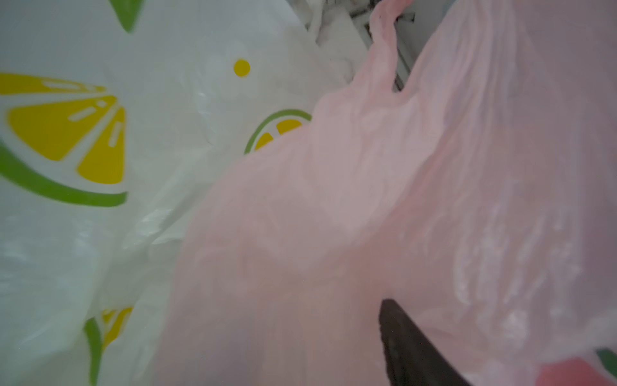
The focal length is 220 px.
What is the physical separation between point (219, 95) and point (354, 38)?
136 mm

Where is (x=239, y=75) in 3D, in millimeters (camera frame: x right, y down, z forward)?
(-64, -99, 196)

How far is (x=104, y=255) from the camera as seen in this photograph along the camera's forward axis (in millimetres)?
172

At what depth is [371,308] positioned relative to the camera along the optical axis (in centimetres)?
17.5

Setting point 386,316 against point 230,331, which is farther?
point 230,331

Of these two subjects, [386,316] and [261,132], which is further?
[261,132]

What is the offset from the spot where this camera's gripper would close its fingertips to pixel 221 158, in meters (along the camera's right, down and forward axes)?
(-0.078, -0.077, 0.092)

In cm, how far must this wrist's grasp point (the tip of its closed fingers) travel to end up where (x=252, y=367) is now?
11.1

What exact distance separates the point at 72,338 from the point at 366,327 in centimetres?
22.6

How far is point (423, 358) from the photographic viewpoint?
0.207ft

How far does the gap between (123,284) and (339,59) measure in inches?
10.07

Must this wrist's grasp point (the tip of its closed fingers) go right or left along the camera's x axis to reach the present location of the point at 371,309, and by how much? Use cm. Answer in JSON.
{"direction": "right", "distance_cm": 4.9}

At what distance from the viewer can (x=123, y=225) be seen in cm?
17.6

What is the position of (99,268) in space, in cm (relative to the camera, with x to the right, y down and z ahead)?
(-16.8, 5.6, 17.1)

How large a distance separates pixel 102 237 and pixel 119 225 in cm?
1.4

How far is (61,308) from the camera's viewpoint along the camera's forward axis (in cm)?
16.5

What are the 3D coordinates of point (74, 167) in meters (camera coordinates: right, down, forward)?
(-0.191, -0.018, 0.174)

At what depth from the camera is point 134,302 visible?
17.1 cm

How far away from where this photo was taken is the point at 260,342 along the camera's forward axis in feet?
0.545

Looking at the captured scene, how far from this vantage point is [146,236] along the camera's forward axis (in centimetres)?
17.5

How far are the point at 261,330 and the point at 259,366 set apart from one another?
2.3 cm

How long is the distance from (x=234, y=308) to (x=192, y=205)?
8.5 cm

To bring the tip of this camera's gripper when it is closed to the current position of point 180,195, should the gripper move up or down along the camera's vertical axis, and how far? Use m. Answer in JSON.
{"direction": "up", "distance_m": 0.048}

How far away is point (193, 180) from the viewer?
0.600 ft

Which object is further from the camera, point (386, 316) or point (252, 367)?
point (252, 367)
